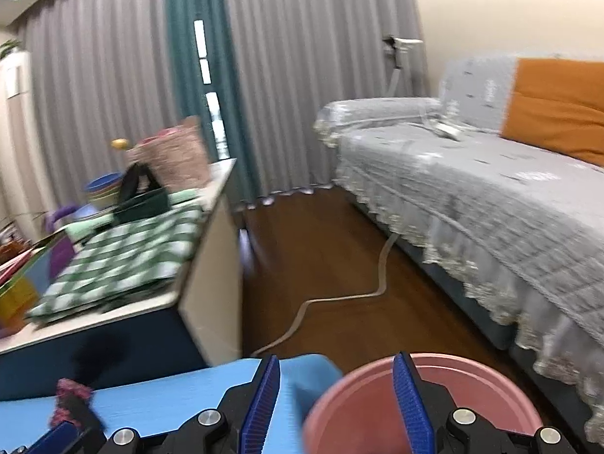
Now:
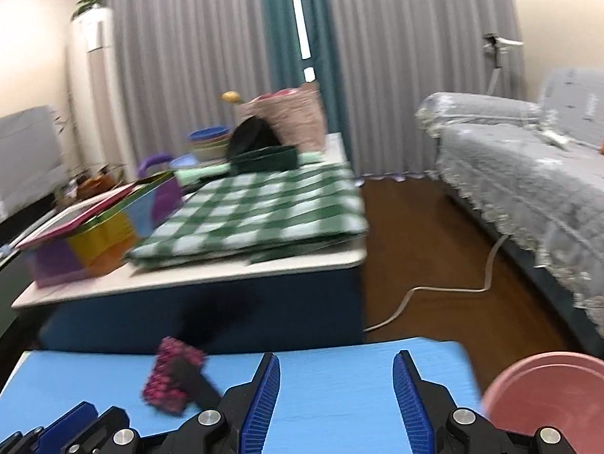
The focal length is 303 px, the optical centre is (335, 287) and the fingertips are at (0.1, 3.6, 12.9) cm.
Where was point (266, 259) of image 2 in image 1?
[111, 309]
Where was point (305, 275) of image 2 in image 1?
[137, 318]
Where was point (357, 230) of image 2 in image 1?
[167, 276]
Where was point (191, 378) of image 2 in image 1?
[82, 412]
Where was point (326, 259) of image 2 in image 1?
[149, 303]
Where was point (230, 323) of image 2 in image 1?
[102, 363]
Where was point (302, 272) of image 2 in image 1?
[133, 316]
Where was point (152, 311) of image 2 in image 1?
[50, 359]
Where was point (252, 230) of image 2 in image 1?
[102, 285]
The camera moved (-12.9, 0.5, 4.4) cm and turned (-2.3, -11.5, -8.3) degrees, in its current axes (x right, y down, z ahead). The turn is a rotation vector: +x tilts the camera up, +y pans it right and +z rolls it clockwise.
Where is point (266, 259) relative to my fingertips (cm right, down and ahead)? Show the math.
In image 1: (111, 309)
Lens distortion: too large to triangulate
Depth by eye: about 27.1 cm
Right of the camera = (x - centre x) * depth / focal length = (266 - 335) * 27.1 / 303 = -6.2 cm
Down from the camera = (y - centre y) * depth / focal length = (259 - 287) * 27.1 / 303 = -2.5 cm
Offset = (right, down, depth) - fingertips = (-6.2, -2.5, 27.1) - (0.1, 3.6, 12.9) = (-6.3, -6.1, 14.2) cm
Would closing now pinch that exact spot? no
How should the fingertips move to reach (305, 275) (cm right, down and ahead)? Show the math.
In image 1: (137, 318)
Lens distortion: too large to triangulate
Depth by eye: about 26.3 cm
Right of the camera = (x - centre x) * depth / focal length = (305 - 335) * 26.3 / 303 = -2.6 cm
Down from the camera = (y - centre y) * depth / focal length = (275 - 287) * 26.3 / 303 = -1.0 cm
Offset = (right, down, depth) - fingertips = (-2.6, -1.0, 26.3) - (0.1, 3.6, 12.9) = (-2.7, -4.6, 13.4) cm
Would closing now pinch that exact spot? no
